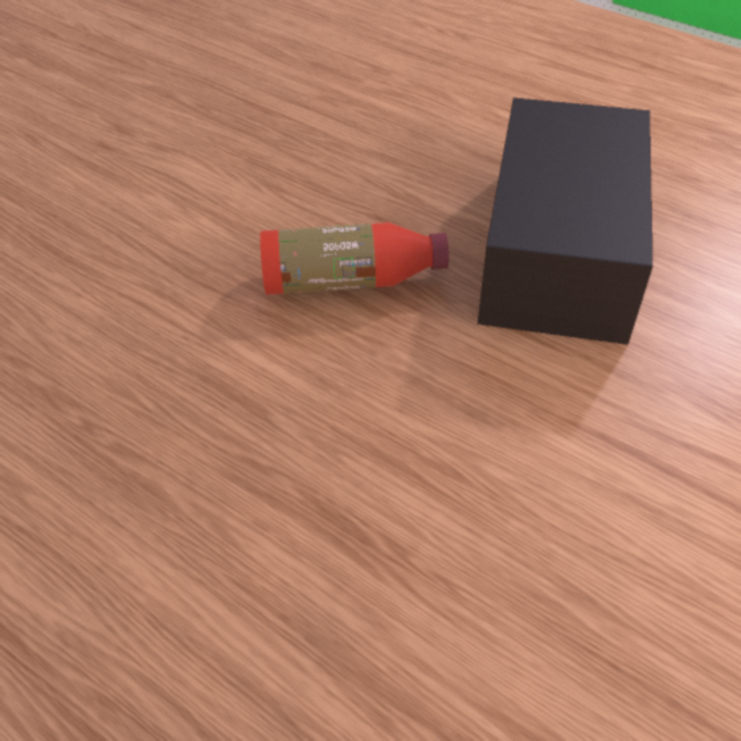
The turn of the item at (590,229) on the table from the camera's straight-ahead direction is 13 degrees.
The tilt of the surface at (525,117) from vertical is 90 degrees.
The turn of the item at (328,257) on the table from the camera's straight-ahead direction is 86 degrees.
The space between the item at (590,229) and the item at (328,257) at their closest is 0.031 m.
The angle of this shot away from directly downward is 41 degrees.
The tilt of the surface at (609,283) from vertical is 0 degrees.
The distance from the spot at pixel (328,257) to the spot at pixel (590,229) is 0.204 m.
